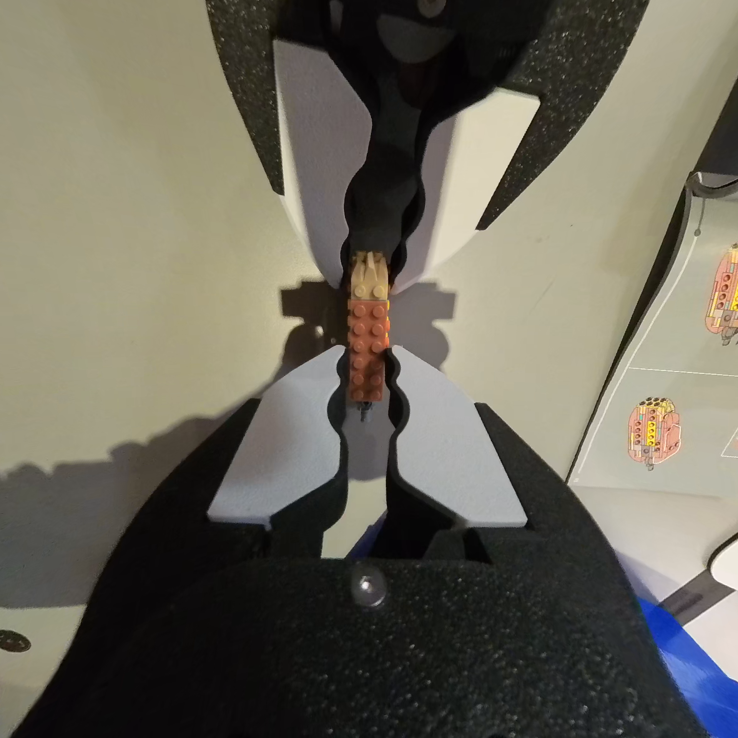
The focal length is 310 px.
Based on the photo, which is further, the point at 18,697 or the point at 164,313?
the point at 18,697

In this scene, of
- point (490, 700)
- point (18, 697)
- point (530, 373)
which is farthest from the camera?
point (18, 697)

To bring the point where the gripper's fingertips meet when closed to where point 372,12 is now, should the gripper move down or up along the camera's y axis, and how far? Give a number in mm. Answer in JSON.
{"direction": "up", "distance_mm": 71}

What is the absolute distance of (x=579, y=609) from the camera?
51mm

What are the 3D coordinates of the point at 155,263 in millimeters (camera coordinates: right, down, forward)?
(-115, -56, 166)

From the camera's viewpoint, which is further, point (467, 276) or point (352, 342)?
point (467, 276)

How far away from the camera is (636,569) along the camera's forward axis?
0.864 feet

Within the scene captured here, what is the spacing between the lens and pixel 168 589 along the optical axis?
0.052 meters

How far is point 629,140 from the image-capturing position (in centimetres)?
14.8

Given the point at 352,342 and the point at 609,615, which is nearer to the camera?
the point at 609,615

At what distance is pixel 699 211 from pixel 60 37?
30.1 centimetres

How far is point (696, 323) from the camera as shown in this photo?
0.576ft

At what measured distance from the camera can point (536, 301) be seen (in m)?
0.177

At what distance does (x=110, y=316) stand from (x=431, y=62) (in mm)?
198

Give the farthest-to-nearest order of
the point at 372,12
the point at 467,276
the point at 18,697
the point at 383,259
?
the point at 18,697 → the point at 467,276 → the point at 383,259 → the point at 372,12

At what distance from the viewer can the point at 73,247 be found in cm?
16.2

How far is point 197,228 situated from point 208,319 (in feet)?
0.156

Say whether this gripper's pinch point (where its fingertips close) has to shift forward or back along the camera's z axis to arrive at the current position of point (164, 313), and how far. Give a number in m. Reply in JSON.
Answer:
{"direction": "forward", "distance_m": 0.031}

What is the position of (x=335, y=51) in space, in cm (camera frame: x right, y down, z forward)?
(-0.8, -7.9, 7.7)

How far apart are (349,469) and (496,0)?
218mm

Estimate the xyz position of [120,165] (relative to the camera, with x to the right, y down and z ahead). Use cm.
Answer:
(-11.9, -9.8, 14.9)

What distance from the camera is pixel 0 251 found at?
162 mm

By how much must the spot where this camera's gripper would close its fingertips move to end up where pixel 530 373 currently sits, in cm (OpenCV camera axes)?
(10.1, 1.1, 4.9)

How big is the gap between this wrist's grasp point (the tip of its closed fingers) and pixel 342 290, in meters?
0.048

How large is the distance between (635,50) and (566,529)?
202 millimetres

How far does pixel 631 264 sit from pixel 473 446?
166 mm

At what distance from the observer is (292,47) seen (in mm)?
73
